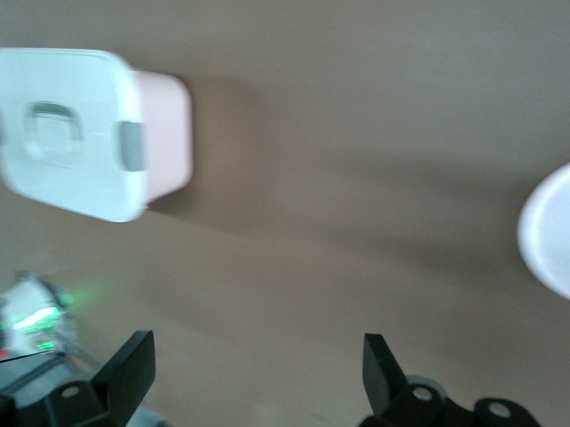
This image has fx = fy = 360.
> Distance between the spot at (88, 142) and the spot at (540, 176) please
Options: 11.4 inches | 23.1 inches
23.1 inches
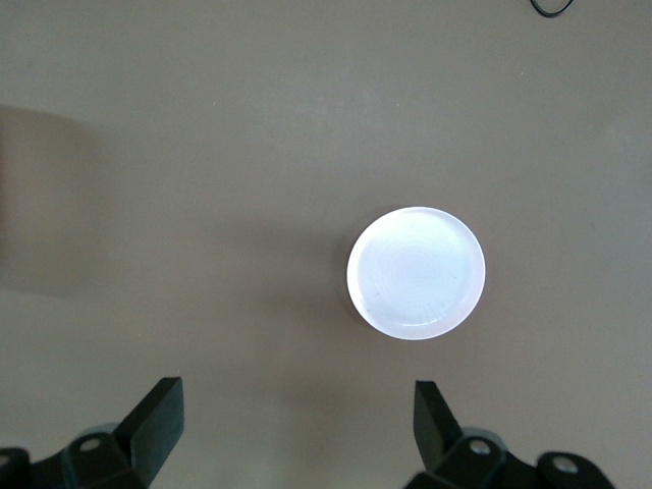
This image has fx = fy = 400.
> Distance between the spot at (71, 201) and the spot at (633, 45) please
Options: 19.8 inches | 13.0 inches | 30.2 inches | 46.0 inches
30.2 inches
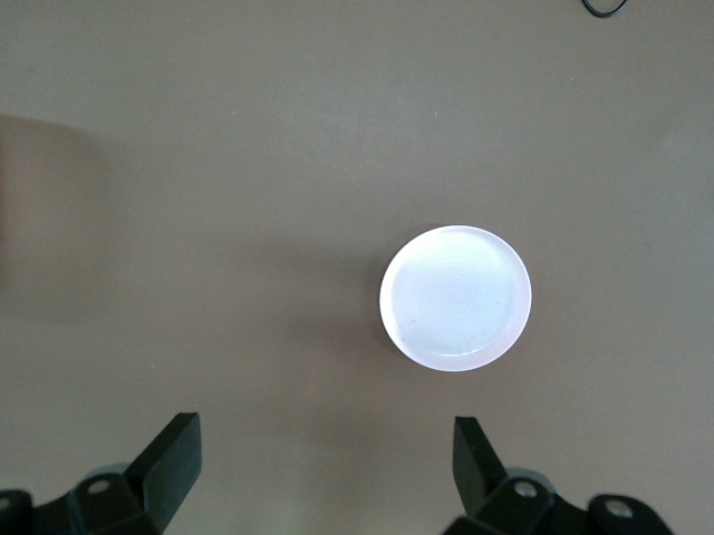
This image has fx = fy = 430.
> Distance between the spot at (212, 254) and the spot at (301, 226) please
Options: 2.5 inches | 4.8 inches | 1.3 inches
4.8 inches
